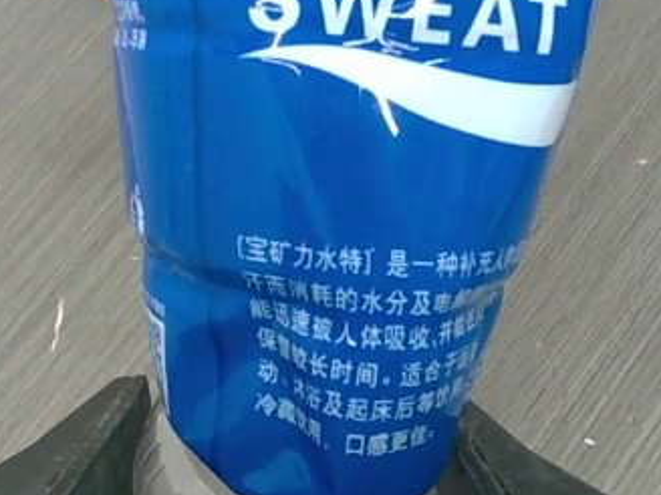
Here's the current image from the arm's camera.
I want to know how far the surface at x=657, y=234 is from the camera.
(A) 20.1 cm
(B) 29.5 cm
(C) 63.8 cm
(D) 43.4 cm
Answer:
B
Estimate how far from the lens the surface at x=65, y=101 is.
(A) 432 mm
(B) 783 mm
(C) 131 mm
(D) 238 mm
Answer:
A
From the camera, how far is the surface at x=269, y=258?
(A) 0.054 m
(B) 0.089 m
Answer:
B
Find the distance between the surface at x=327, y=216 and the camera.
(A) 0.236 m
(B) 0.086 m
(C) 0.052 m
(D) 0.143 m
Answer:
B
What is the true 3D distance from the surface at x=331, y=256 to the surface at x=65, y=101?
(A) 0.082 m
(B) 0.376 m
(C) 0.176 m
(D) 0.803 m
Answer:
B
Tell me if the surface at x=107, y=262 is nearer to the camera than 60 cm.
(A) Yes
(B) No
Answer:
A
